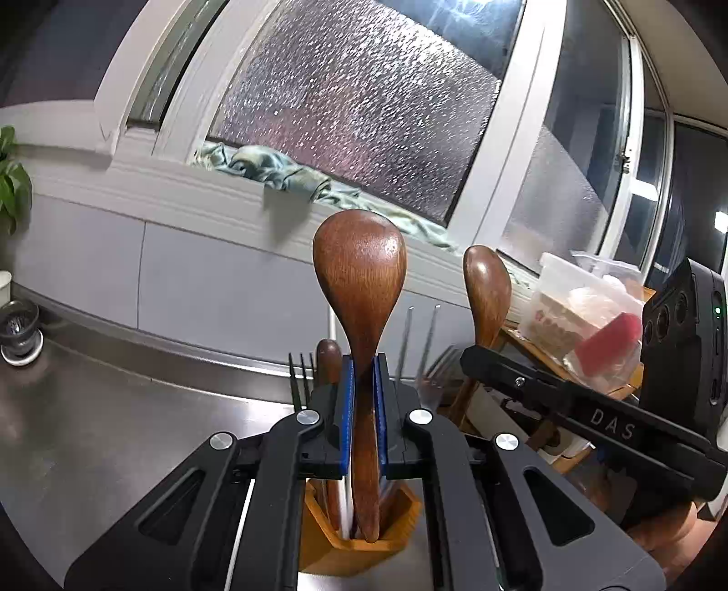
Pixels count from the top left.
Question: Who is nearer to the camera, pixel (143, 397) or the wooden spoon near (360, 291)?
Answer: wooden spoon near (360, 291)

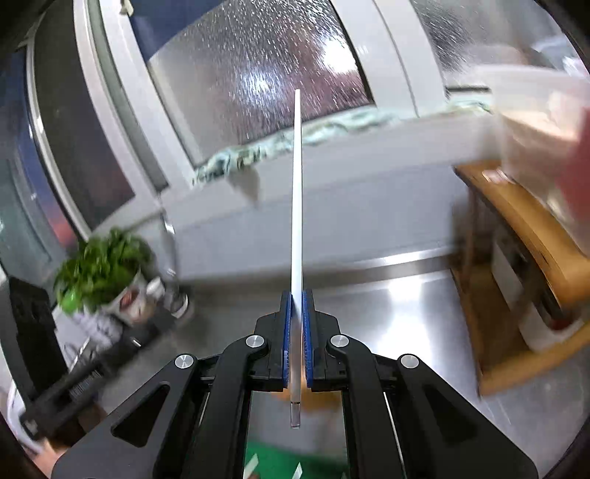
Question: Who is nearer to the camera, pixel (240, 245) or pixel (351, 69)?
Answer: pixel (351, 69)

